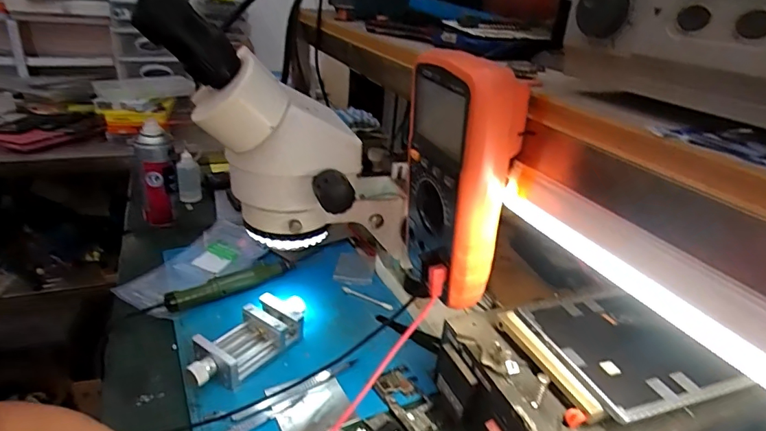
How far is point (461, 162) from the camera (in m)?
0.317
